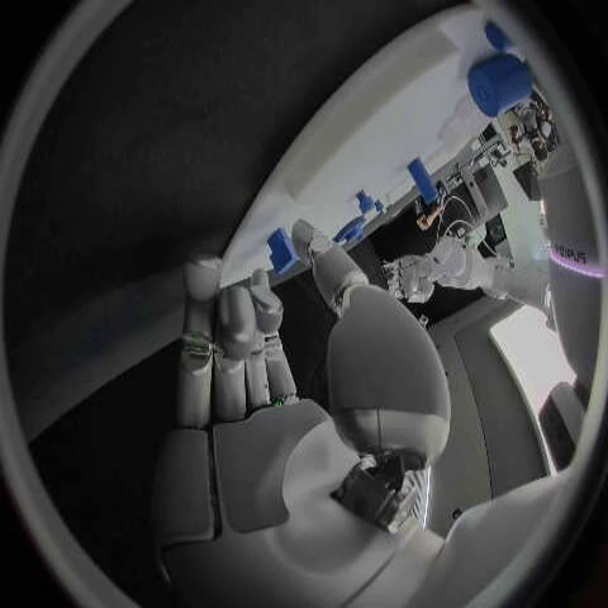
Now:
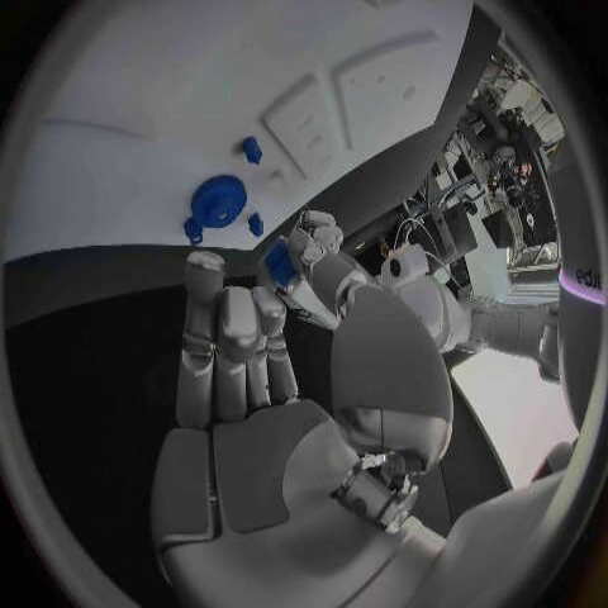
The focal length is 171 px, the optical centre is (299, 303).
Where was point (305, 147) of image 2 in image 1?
[394, 197]
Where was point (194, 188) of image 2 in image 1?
[341, 228]
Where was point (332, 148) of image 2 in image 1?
[404, 190]
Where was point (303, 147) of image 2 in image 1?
[393, 198]
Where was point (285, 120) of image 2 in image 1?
[392, 194]
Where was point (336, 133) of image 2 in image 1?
[409, 185]
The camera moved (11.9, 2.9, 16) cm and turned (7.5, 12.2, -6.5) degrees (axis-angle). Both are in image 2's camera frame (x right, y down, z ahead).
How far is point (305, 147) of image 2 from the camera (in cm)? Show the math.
In image 1: (394, 197)
Lens distortion: too large to triangulate
Depth by eye ≈ 14.9 cm
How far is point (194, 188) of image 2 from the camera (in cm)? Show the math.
In image 1: (341, 228)
Lens distortion: too large to triangulate
Depth by eye ≈ 13.1 cm
